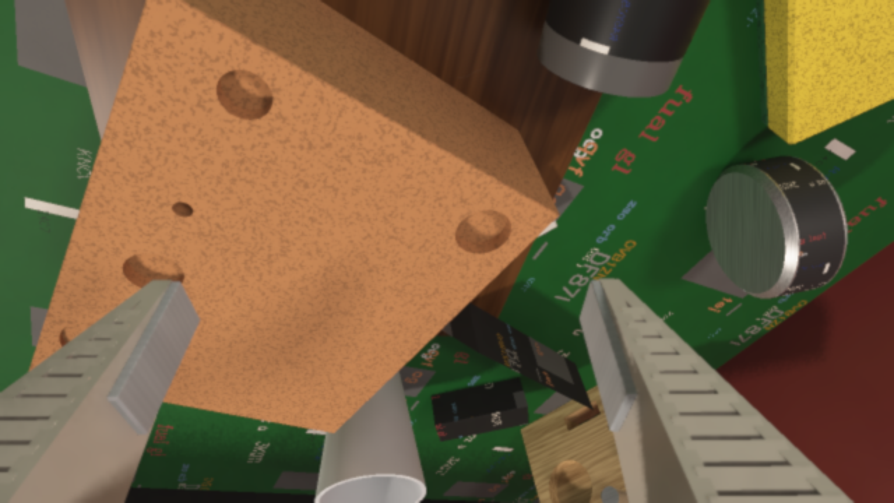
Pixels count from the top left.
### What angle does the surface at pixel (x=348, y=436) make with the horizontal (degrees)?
83

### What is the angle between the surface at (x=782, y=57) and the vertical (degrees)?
3

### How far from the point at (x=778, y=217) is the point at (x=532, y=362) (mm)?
203

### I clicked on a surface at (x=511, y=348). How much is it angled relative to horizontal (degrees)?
90

